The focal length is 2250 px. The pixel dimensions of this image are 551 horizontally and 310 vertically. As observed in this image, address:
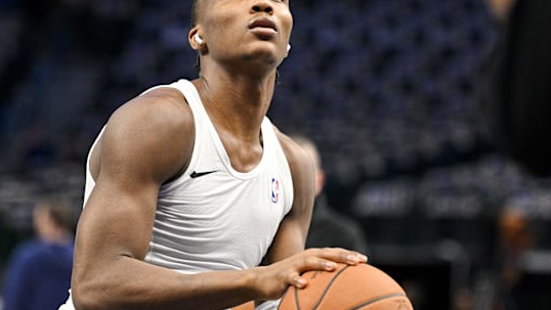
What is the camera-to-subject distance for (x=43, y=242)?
1525cm

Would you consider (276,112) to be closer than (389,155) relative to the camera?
No

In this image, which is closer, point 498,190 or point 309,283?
point 309,283

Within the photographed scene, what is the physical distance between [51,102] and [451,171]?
14.0 m

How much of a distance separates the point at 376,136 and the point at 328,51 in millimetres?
9610

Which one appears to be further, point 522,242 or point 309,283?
point 522,242

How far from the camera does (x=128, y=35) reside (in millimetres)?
46052

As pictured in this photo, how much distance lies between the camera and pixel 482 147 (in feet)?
108

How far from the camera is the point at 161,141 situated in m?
6.19

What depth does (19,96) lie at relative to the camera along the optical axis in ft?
132

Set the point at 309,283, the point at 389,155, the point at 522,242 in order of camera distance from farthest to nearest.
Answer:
the point at 389,155, the point at 522,242, the point at 309,283

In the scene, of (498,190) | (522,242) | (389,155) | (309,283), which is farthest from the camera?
(389,155)

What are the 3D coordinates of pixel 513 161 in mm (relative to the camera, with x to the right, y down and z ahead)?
(330, 9, 3115)

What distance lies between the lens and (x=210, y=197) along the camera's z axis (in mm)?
6531

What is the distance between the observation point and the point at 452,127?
3481 centimetres

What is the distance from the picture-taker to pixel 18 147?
35.7 meters

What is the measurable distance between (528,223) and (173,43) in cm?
2342

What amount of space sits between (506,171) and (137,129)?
79.1 ft

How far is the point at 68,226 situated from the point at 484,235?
23.3ft

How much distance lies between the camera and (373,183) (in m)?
26.8

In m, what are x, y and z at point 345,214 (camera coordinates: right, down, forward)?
(0.75, 0.63, 23.97)

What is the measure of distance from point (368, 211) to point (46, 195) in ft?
14.7

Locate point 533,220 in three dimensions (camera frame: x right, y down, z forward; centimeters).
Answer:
(255, 65, 2230)
